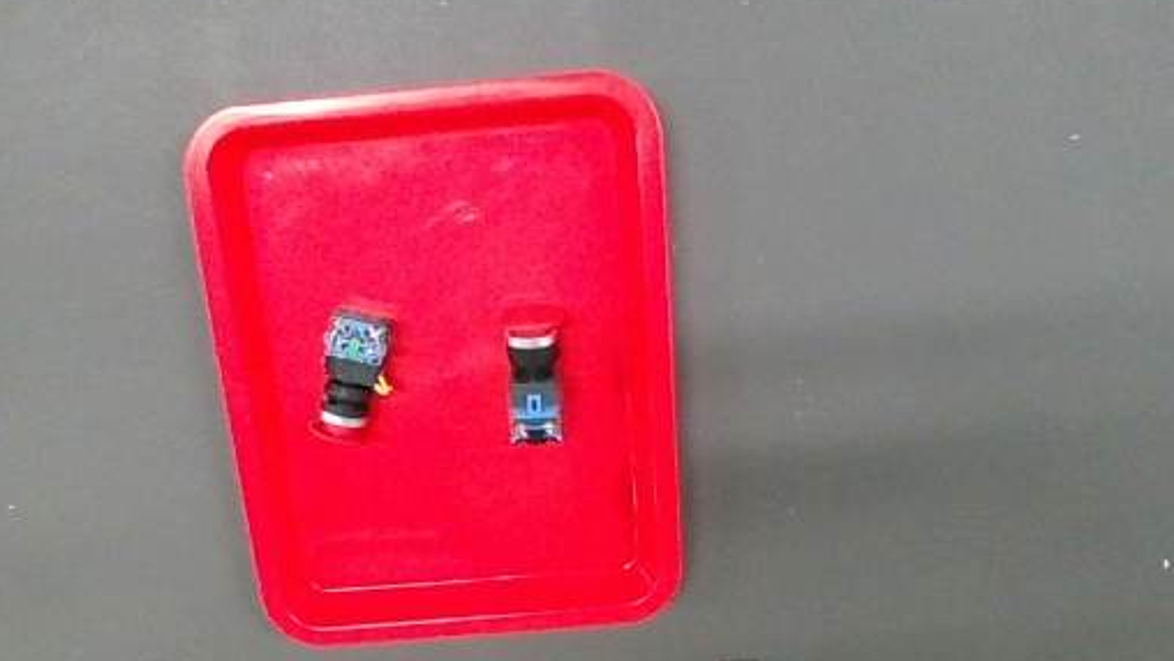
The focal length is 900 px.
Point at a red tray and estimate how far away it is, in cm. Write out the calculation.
Pixel: (449, 211)
Endpoints: (417, 91), (471, 631)
Size in the image = sqrt((471 - 417)^2 + (631 - 91)^2) = 543 px
Real size: about 33.4 cm
Depth = focal length * real size / size in the image = 900 * 33.4 / 543 = 55.4 cm
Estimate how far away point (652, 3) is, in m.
0.50
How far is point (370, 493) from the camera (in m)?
0.58
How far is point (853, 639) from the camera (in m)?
0.60
